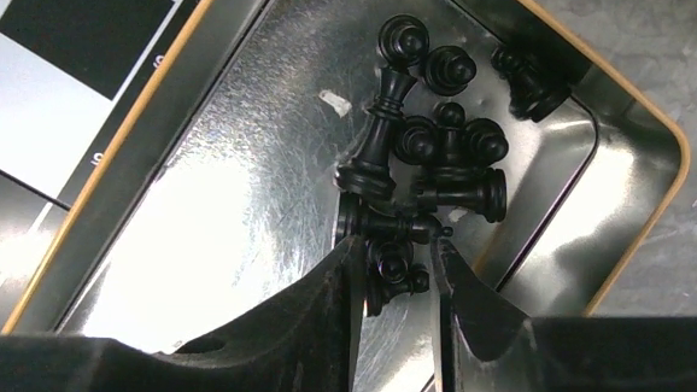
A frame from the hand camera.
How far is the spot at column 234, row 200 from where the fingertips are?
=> Approximately 6 centimeters.
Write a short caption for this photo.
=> Robot gripper over black chess pieces in a metal tray
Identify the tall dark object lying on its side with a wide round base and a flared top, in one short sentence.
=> It is a black chess piece, likely a king or queen.
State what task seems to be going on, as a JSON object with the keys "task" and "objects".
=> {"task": "picking up pieces from a tray", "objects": "black chess pieces"}
